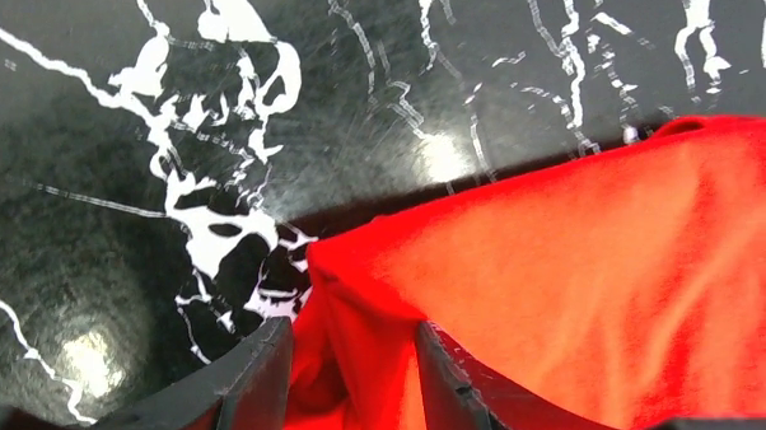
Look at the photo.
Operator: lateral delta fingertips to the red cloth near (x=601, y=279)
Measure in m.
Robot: 0.089 right
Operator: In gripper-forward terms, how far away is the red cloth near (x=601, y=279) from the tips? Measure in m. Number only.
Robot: 0.033
